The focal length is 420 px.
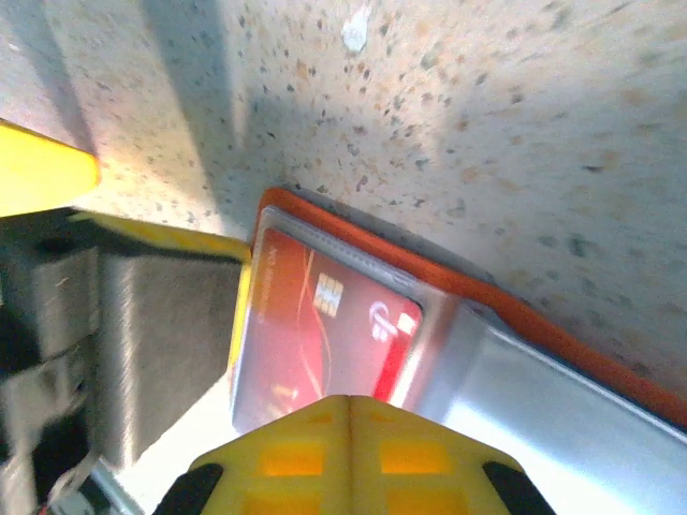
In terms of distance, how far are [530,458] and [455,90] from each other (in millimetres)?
84

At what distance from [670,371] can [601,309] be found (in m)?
0.017

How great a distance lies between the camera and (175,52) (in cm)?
14.1

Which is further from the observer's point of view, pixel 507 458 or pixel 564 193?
pixel 564 193

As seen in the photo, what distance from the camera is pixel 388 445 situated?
70mm

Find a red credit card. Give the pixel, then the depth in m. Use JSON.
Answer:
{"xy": [323, 334], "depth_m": 0.121}

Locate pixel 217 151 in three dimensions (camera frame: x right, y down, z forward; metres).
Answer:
(-0.043, -0.037, 0.142)

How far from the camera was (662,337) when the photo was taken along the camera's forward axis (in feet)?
0.277

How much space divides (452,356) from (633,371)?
38mm

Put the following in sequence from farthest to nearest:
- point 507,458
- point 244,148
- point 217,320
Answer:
1. point 244,148
2. point 217,320
3. point 507,458

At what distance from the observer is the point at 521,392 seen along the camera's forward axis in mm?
90

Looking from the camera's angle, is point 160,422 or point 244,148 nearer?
point 160,422

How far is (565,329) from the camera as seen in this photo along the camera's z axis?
0.310 feet

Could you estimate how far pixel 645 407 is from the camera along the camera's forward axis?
84mm

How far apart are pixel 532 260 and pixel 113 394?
0.097 metres

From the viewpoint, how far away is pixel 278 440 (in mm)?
71

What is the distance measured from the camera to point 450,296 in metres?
0.101

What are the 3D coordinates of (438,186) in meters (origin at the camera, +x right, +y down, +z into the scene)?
(0.023, -0.018, 0.102)
